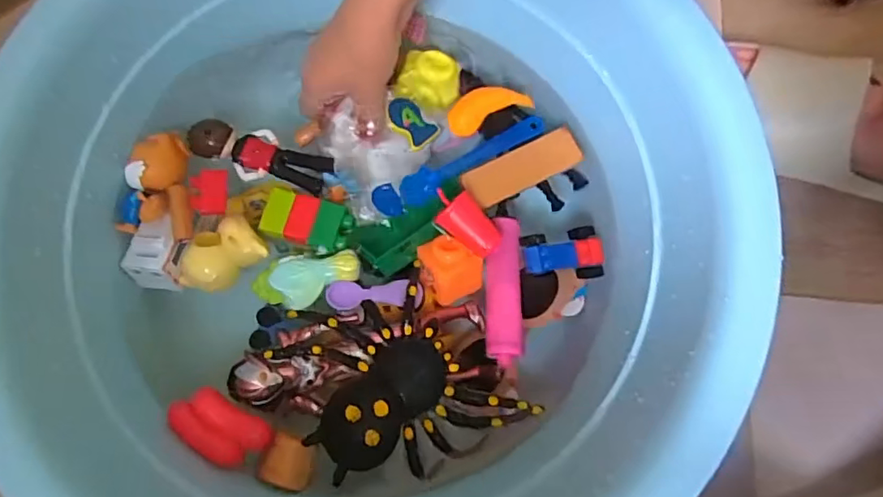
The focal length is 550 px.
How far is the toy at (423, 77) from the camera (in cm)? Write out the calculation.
Edge pixels: (393, 82), (460, 82)
Physical size across the view ~ 5.2 cm
Size in pixels = 460 - 393 = 67 px
Depth = focal length * physical size / size in pixels = 550 * 5.2 / 67 = 42.7 cm
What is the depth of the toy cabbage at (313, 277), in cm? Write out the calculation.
Edge pixels: (252, 286), (359, 276)
Physical size across the view ~ 7.7 cm
Size in pixels = sqrt((359 - 252)**2 + (286 - 276)**2) = 107 px
Depth = focal length * physical size / size in pixels = 550 * 7.7 / 107 = 39.6 cm
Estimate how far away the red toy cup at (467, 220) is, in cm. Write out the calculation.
Edge pixels: (440, 196), (500, 238)
Physical size across the view ~ 5.1 cm
Size in pixels = sqrt((500 - 440)**2 + (238 - 196)**2) = 73 px
Depth = focal length * physical size / size in pixels = 550 * 5.1 / 73 = 38.4 cm
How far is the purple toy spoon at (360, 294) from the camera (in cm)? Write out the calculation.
Edge pixels: (324, 296), (423, 293)
Physical size across the view ~ 6.9 cm
Size in pixels = sqrt((423 - 324)**2 + (296 - 293)**2) = 99 px
Depth = focal length * physical size / size in pixels = 550 * 6.9 / 99 = 38.3 cm
